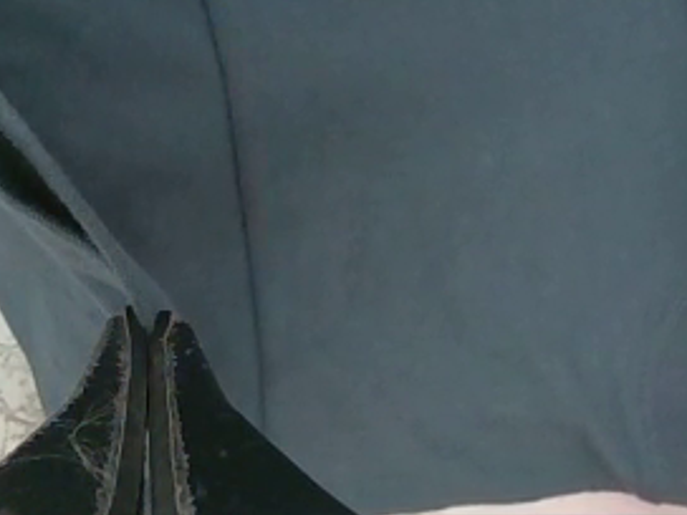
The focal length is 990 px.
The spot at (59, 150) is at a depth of 22.5 cm.
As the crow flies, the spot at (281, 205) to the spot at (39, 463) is 17.0 cm.
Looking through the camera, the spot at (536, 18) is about 27.5 cm away.
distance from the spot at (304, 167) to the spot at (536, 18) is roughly 7.6 cm
